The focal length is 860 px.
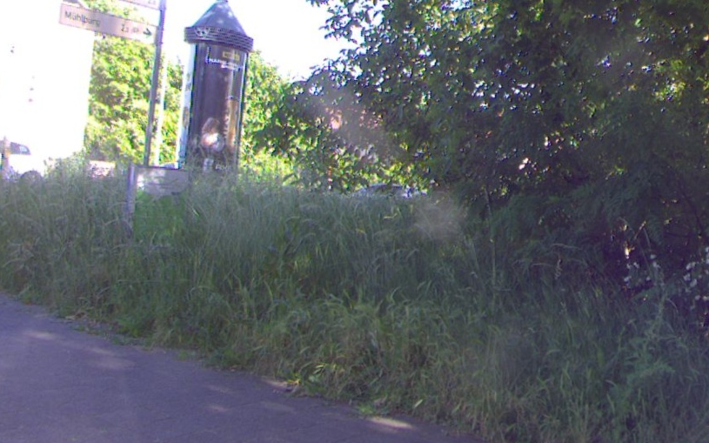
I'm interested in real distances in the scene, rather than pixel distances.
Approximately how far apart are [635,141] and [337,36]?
516cm

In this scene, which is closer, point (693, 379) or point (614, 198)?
point (693, 379)

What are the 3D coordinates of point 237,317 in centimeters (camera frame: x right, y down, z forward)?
(-89, 74, 718)

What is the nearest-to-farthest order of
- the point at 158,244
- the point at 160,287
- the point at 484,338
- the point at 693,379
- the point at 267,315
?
the point at 693,379 → the point at 484,338 → the point at 267,315 → the point at 160,287 → the point at 158,244

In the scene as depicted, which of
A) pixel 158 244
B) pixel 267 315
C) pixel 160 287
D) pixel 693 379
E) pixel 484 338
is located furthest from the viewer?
pixel 158 244

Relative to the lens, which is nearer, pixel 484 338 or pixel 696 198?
pixel 484 338

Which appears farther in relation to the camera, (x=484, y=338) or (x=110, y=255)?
(x=110, y=255)

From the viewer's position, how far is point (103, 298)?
26.0ft

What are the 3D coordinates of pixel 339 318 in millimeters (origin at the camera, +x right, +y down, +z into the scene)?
(-86, 669, 6341)

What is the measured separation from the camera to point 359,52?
12.1m

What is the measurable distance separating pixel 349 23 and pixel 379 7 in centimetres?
49

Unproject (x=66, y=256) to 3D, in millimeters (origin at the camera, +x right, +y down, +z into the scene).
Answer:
(-2562, 309, 8618)

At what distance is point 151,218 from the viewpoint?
30.8ft

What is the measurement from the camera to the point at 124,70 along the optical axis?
65283 millimetres

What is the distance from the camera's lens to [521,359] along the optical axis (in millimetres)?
6146

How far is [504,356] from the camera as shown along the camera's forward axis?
5953 mm

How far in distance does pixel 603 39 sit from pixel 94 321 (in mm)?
4885

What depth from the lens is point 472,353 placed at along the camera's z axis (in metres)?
5.91

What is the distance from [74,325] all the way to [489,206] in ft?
12.7

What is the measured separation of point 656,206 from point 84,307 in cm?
514

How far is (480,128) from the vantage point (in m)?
9.46

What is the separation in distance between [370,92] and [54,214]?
3906 mm

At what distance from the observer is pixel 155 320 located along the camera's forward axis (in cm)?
747
